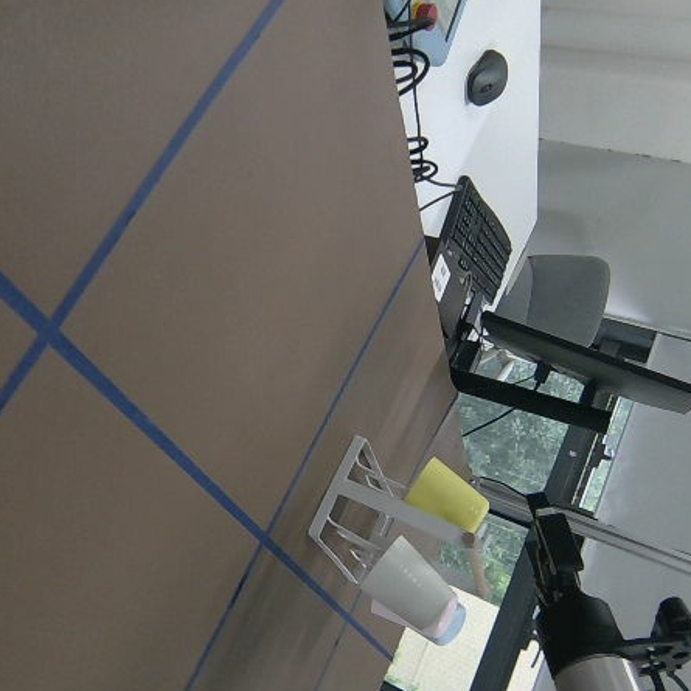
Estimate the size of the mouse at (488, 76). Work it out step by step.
True size ≈ 8.5 cm
Edges: (475, 102), (500, 54)
Size in the image = √((500 - 475)² + (102 - 54)²) = 54 px
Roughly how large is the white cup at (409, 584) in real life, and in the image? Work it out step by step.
True size ≈ 8.4 cm
Edges: (379, 560), (442, 611)
Size in the image = √((442 - 379)² + (611 - 560)²) = 81 px
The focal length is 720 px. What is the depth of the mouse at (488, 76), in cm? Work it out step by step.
Distance from the camera = focal length × true size / size in the image = 720 × 8.5 / 54 = 113.3 cm
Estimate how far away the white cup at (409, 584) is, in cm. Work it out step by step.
Distance from the camera = focal length × true size / size in the image = 720 × 8.4 / 81 = 74.7 cm
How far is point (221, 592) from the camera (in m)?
0.68
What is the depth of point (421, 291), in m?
0.91
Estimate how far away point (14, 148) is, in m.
0.35
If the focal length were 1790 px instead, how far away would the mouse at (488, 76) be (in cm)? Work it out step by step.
Distance from the camera = focal length × true size / size in the image = 1790 × 8.5 / 54 = 281.8 cm
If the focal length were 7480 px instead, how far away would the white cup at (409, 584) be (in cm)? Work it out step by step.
Distance from the camera = focal length × true size / size in the image = 7480 × 8.4 / 81 = 775.7 cm
